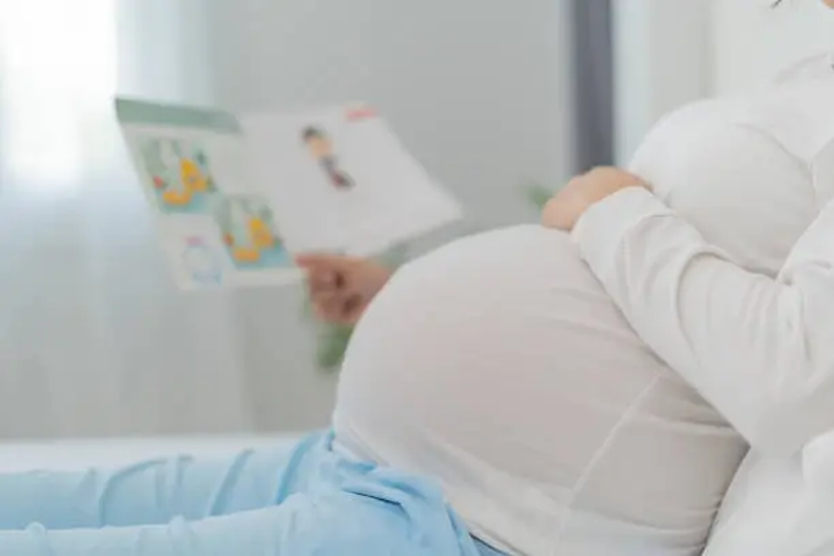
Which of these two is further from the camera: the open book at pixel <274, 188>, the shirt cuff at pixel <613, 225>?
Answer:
the open book
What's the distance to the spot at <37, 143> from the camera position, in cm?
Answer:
222.6 centimetres
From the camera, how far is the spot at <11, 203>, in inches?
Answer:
87.5 inches
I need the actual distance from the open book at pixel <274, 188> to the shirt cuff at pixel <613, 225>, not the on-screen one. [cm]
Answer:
51.4 centimetres
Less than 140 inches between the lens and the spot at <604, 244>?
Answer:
yes
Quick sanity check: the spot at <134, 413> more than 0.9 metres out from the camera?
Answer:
yes
